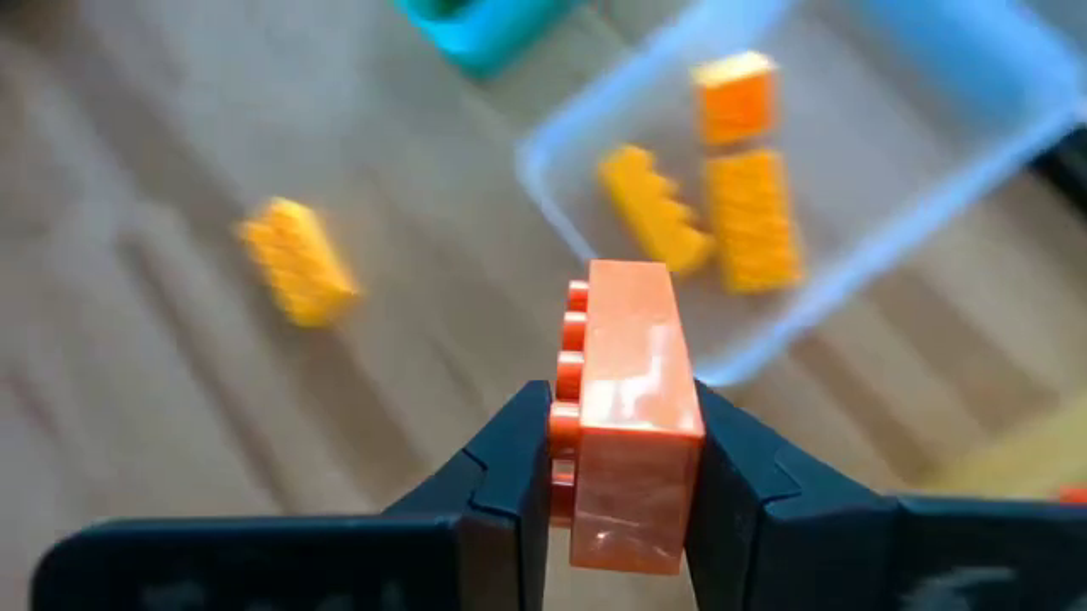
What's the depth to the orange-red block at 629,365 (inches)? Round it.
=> 4
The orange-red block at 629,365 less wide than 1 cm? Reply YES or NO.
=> NO
